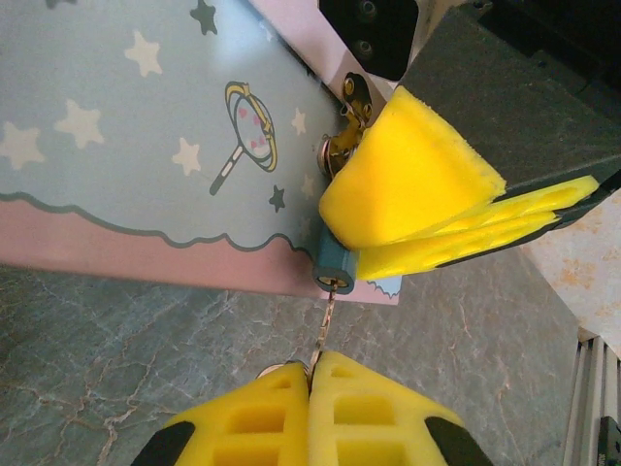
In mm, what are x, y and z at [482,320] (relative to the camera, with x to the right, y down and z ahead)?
(196, 96, 421)

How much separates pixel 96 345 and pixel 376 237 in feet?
0.511

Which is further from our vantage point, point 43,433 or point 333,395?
point 43,433

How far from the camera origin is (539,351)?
465mm

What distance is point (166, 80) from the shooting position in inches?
2.90

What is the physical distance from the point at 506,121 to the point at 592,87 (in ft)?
0.096

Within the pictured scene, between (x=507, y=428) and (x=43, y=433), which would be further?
(x=507, y=428)

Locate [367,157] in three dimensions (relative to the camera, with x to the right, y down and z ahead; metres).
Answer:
(0.015, -0.019, 0.095)

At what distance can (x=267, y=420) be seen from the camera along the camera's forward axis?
72 mm

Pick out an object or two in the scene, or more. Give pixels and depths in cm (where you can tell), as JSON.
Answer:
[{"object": "padlock", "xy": [332, 264], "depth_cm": 9.6}, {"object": "key", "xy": [326, 325]}]

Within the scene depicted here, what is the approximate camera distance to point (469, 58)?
0.310 feet

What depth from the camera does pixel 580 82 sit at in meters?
0.096

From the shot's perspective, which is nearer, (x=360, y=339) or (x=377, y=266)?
(x=377, y=266)

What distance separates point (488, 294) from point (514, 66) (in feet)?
1.404

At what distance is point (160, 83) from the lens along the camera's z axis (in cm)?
7.3

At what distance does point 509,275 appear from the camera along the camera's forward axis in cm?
54.5

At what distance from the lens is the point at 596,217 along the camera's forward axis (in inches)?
23.81
